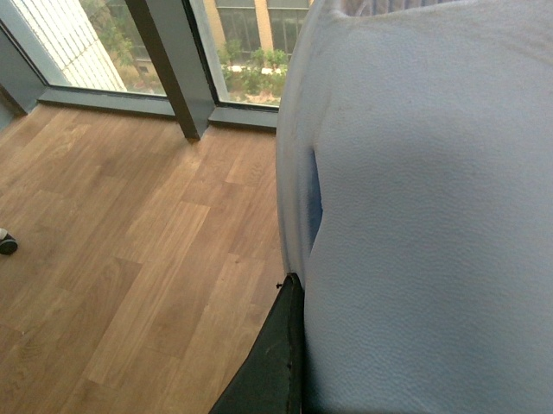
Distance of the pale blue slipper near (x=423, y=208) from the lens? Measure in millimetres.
About 67 mm

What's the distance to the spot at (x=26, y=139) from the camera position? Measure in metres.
About 1.38 m

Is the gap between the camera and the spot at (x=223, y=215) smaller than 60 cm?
No

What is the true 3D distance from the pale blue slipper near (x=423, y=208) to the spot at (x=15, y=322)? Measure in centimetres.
About 113 cm

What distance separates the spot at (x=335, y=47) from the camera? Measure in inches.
About 4 in

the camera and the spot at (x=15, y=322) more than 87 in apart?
No

